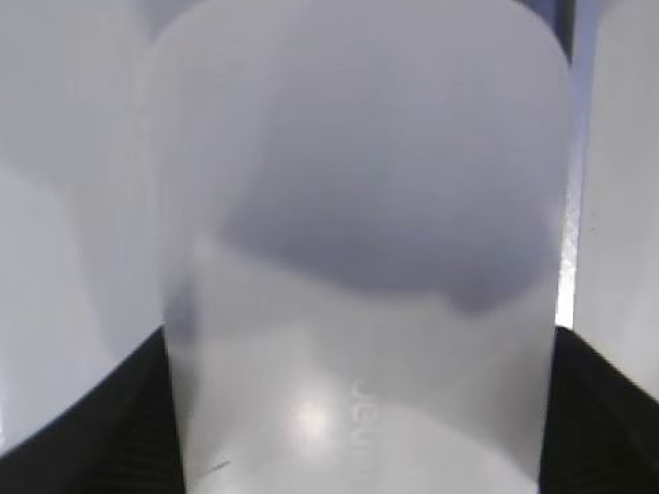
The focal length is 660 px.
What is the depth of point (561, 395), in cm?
10.0
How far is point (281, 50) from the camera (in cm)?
8.9
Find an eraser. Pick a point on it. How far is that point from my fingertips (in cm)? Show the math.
Where the fingertips would meet: at (362, 363), depth ≈ 12.1 cm
Eraser: at (359, 276), depth ≈ 9.8 cm
Forward = object depth - fingertip depth = 9.8 - 12.1 = -2.3 cm
Right of the fingertips ≈ 0.0 cm
Down from the fingertips ≈ -1.8 cm
Total distance = sqrt(forward^2 + right^2 + down^2) = sqrt((-2.3)^2 + 0.0^2 + (-1.8)^2) = 2.9 cm
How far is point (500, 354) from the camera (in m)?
0.103
